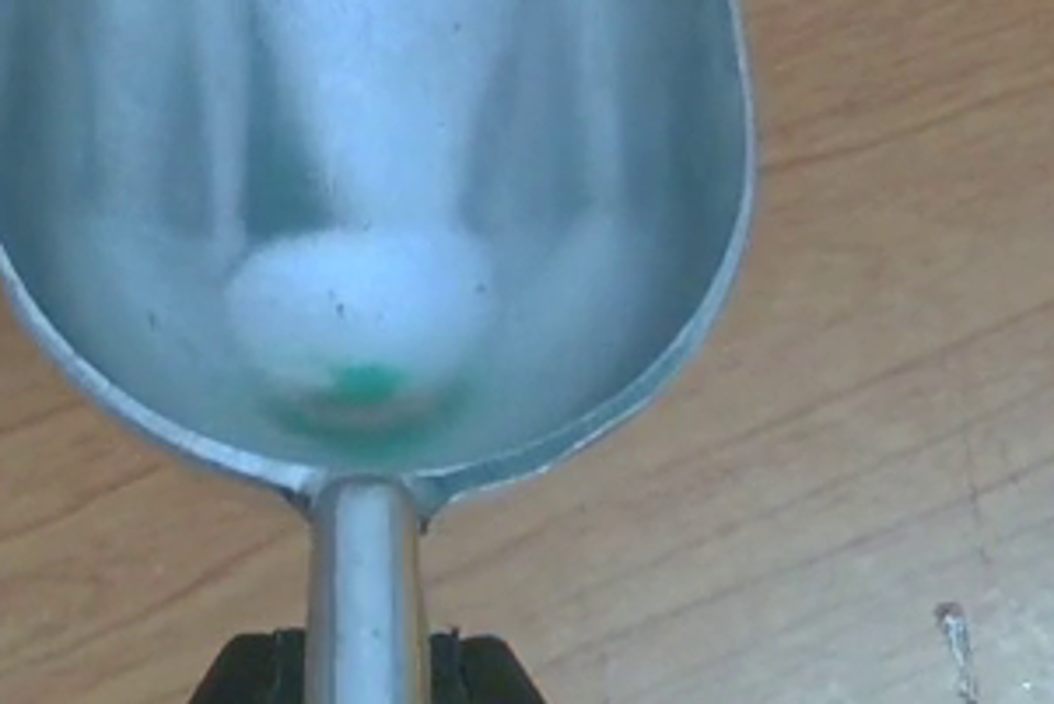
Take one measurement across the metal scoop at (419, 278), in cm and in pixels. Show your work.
Actual size ≈ 5.2 cm
Opposite edges: (5, 278), (730, 278)
Apparent size = 730 - 5 = 725 px
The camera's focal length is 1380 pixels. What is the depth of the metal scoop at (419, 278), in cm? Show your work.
Depth = focal length × actual size / apparent size = 1380 × 5.2 / 725 = 9.9 cm
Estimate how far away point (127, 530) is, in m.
0.154
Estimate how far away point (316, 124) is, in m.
0.109
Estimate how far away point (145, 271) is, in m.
0.102
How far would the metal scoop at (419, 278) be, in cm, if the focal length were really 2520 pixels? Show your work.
Depth = focal length × actual size / apparent size = 2520 × 5.2 / 725 = 18.1 cm
